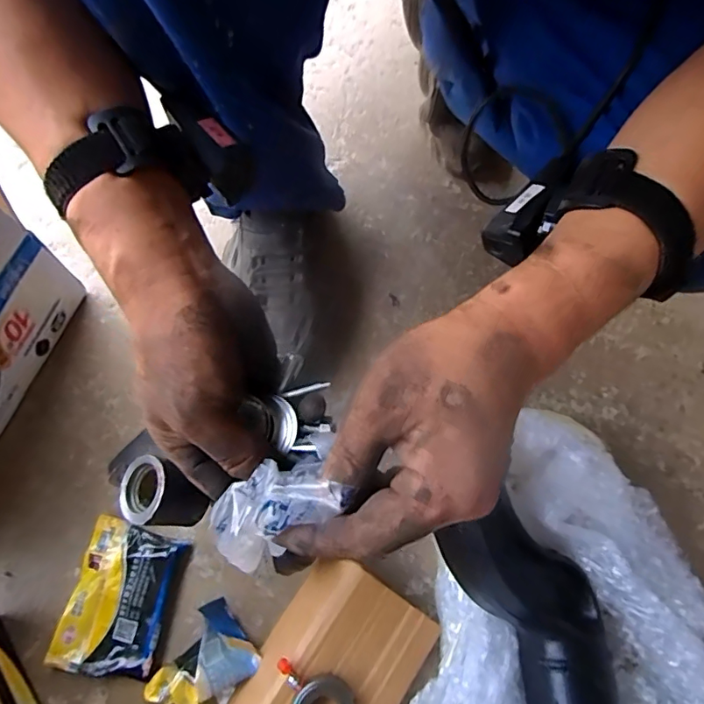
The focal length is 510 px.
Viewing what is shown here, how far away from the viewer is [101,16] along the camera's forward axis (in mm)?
247

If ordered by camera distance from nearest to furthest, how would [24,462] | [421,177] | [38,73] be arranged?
[38,73] → [24,462] → [421,177]

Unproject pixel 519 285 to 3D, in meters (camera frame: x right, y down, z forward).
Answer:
(0.077, -0.031, 0.231)

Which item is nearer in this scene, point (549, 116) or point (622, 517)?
point (549, 116)

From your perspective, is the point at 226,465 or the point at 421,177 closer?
the point at 226,465

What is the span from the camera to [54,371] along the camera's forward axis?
50.6cm

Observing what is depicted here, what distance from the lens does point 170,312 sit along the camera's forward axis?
24.5 centimetres

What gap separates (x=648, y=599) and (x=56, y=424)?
53.7 cm

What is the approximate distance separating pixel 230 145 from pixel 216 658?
0.382 m

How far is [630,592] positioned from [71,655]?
0.453 metres

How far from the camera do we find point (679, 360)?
1.764 feet

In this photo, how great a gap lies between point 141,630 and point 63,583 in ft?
0.276

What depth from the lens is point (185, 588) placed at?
17.55 inches

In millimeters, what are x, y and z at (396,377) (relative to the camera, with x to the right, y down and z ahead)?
(19, 11, 214)

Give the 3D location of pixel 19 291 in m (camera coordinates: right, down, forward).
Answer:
(-0.292, -0.053, 0.443)

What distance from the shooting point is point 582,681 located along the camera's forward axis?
381mm

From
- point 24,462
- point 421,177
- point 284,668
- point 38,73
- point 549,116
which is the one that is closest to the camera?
point 38,73

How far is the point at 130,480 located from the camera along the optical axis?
13.36 inches

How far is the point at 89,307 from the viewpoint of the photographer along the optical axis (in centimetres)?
53.3

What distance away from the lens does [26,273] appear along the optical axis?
1.462 feet

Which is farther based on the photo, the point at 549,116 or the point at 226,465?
the point at 549,116

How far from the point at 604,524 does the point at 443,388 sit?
0.967ft

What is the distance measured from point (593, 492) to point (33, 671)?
0.481 metres
